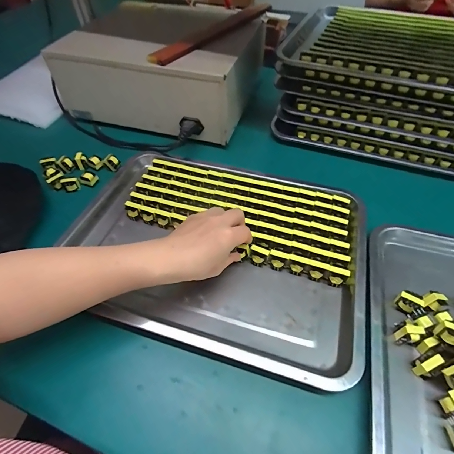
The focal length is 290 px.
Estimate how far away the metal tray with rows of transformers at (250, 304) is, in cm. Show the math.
Endpoints: (55, 245), (365, 348)
Physical size ≈ 45.3 cm
Size in the image = √((365 − 55)² + (348 − 245)²) = 327 px
Depth = focal length × physical size / size in the image = 290 × 45.3 / 327 = 40.2 cm
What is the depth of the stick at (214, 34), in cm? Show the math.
Endpoints: (151, 63), (268, 4)
Physical size ≈ 24.4 cm
Size in the image = √((268 − 151)² + (63 − 4)²) = 131 px
Depth = focal length × physical size / size in the image = 290 × 24.4 / 131 = 54.0 cm
